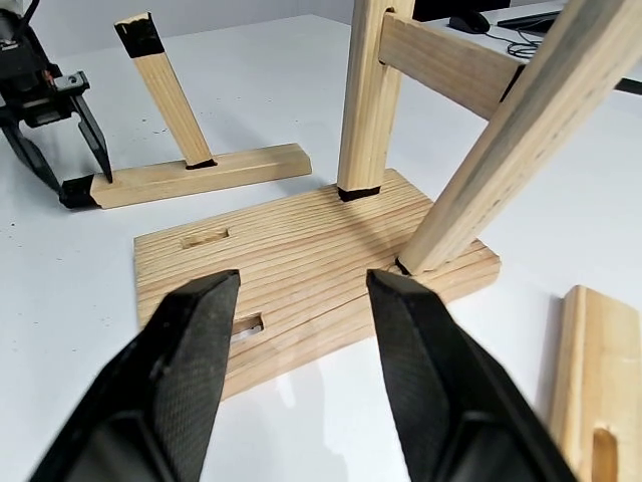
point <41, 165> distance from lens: 26 cm
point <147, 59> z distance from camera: 23 cm
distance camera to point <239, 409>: 17 cm
